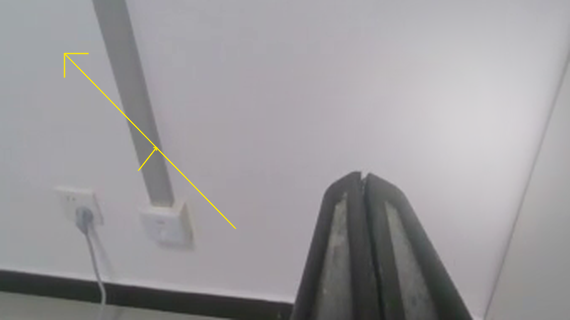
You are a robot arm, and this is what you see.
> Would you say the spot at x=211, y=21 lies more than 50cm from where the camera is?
yep
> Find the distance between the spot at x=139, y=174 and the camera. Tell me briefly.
Depth: 76.9cm.
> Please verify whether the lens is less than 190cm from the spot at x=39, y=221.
yep
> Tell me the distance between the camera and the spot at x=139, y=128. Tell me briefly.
Looks like 71.4cm.
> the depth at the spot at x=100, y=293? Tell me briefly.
Estimated at 93.3cm.
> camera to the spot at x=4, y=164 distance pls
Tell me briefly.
79.4cm or so.
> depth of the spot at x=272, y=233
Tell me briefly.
Approximately 80.1cm.
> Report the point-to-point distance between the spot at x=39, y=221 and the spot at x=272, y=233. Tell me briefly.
Somewhere around 36.2cm.
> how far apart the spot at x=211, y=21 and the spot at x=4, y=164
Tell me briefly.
Just about 38.9cm.
